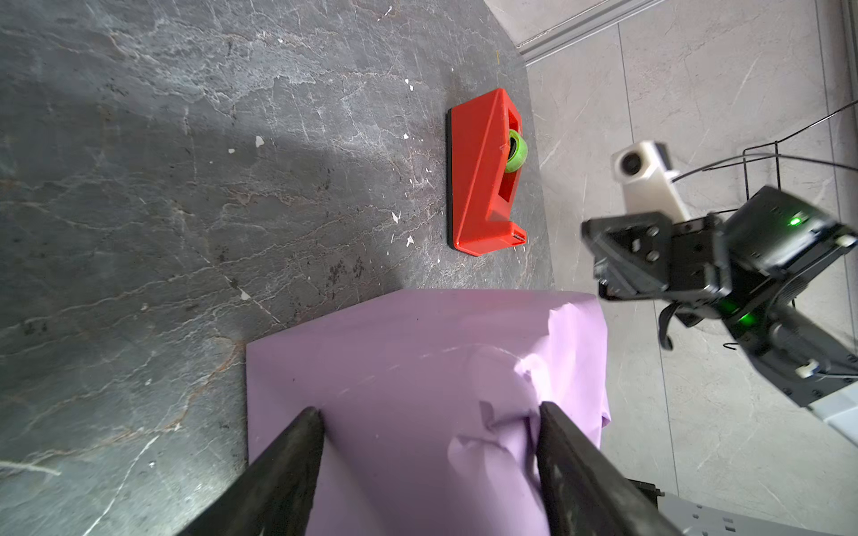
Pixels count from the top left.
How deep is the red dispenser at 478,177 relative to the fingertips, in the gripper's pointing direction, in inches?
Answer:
Approx. 9.5 inches.
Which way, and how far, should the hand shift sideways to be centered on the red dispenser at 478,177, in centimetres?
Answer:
Right by 5.5 centimetres.
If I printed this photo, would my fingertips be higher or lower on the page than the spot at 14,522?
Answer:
Higher.
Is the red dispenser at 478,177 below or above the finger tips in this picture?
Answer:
Above.
